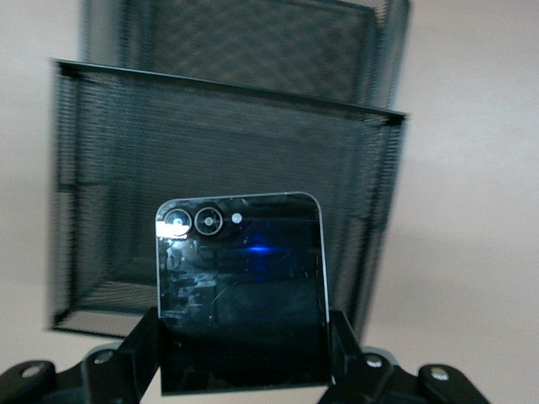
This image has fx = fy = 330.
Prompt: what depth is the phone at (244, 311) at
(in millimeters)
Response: 143 mm

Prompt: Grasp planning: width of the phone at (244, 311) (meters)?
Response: 0.074 m

